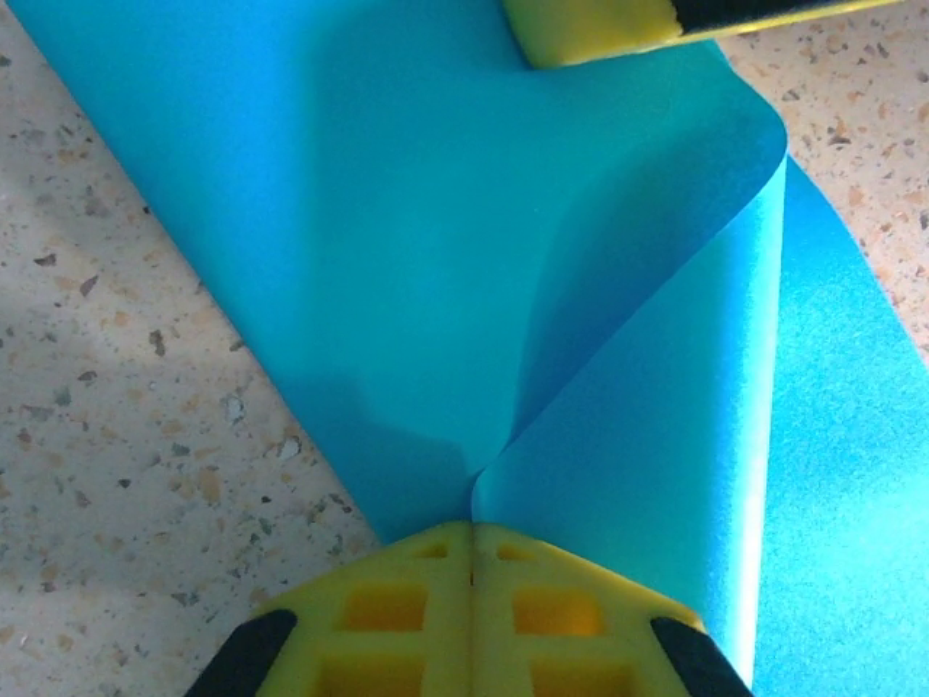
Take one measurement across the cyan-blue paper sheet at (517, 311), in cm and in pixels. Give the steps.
Physical size ~ 9.6 cm
Endpoints: (321, 448), (781, 128)
Size in pixels = sqrt((781 - 321)**2 + (448 - 128)**2) = 560 px
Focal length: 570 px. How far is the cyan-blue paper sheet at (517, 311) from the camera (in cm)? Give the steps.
Distance from the camera = focal length * physical size / size in pixels = 570 * 9.6 / 560 = 9.8 cm
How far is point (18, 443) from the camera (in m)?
0.089
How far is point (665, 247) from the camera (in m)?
0.096
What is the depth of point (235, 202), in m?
0.090
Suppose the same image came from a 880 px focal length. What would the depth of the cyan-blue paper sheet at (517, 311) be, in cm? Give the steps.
Distance from the camera = focal length * physical size / size in pixels = 880 * 9.6 / 560 = 15.1 cm
